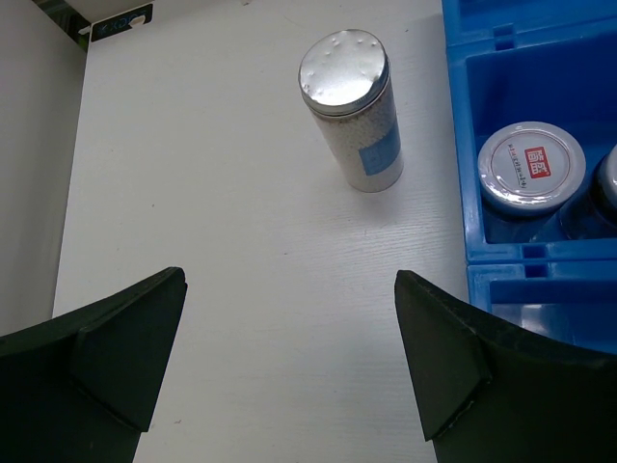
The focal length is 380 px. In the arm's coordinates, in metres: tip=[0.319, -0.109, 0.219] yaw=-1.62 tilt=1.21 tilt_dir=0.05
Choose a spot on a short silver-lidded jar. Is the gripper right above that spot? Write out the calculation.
Short silver-lidded jar: at (343, 76)
Spot straight below the gripper: (359, 322)
Error right in the image ~ 0.017 m (measured in the arm's xy plane; from this camera angle, the point appears left of the landing spot)
Error up in the image ~ 0.137 m
Image right, in the arm's axes = (cos(yaw), sin(yaw)) = (cos(-1.62), sin(-1.62)) = (-0.049, -0.999)
Image up, in the arm's axes = (-sin(yaw), cos(yaw)) = (0.999, -0.049)
Move = error right * image right + error up * image up = 0.017 * (-0.049, -0.999) + 0.137 * (0.999, -0.049) = (0.136, -0.024) m
New position = tip + move = (0.319, -0.109) + (0.136, -0.024) = (0.455, -0.133) m
Distance to move = sqrt(0.136**2 + (-0.024)**2) = 0.138 m
Lined up (within 0.02 m)? 0.138 >= 0.02, so no
